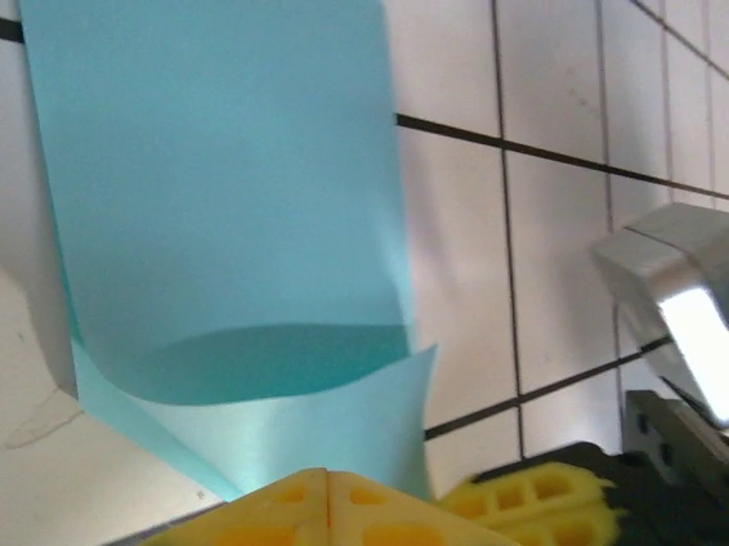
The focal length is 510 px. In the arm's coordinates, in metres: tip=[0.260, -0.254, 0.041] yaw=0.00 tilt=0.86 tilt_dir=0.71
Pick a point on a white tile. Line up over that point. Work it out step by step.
White tile: pixel (441, 37)
Where the gripper would land: (229, 464)
Error right in the picture ≈ 0.078 m
Error up in the picture ≈ 0.132 m
Picture right, in the arm's axes = (cos(yaw), sin(yaw)) = (cos(0.00), sin(0.00)) = (1.000, 0.000)
Picture up, in the arm's axes = (-sin(yaw), cos(yaw)) = (0.000, 1.000)
Move = error right × picture right + error up × picture up = 0.078 × (1.000, 0.000) + 0.132 × (0.000, 1.000) = (0.078, 0.132) m
Goal = tip + move = (0.260, -0.254) + (0.078, 0.132) = (0.338, -0.122) m
Length of the move = √(0.078² + 0.132²) = 0.153 m
Lined up to begin with (within 0.02 m)? 0.153 ≥ 0.02, so no
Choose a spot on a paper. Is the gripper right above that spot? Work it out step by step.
Paper: pixel (220, 134)
Where the gripper would land: (229, 464)
Error right in the picture ≈ -0.004 m
Error up in the picture ≈ 0.077 m
Picture right, in the arm's axes = (cos(yaw), sin(yaw)) = (cos(0.00), sin(0.00)) = (1.000, 0.000)
Picture up, in the arm's axes = (-sin(yaw), cos(yaw)) = (0.000, 1.000)
Move = error right × picture right + error up × picture up = -0.004 × (1.000, 0.000) + 0.077 × (0.000, 1.000) = (-0.004, 0.077) m
Goal = tip + move = (0.260, -0.254) + (-0.004, 0.077) = (0.256, -0.177) m
Length of the move = √((-0.004)² + 0.077²) = 0.077 m
Lined up (within 0.02 m)? 0.077 ≥ 0.02, so no
